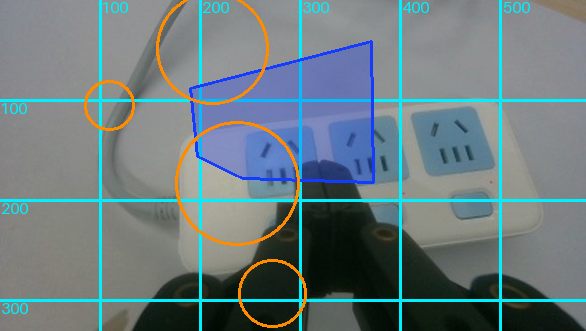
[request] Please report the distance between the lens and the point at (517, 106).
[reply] 187 millimetres.
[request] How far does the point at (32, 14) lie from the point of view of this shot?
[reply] 218 millimetres.
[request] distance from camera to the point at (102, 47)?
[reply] 208 millimetres.
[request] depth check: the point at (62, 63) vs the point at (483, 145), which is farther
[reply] The point at (62, 63).
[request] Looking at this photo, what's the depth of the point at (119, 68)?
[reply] 202 millimetres.
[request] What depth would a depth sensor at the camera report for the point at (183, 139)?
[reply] 183 millimetres.
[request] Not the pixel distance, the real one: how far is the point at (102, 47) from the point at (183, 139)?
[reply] 96 millimetres.
